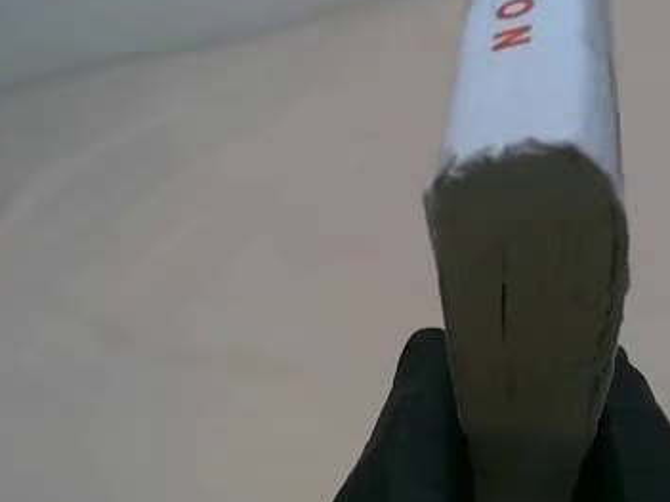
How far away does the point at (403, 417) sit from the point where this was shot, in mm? 76
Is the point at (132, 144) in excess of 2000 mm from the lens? no
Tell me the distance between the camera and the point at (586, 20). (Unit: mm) 71
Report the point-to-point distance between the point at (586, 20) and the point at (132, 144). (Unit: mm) 919
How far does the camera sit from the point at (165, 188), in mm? 859
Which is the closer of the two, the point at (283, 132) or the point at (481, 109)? point at (481, 109)
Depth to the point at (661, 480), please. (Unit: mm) 65
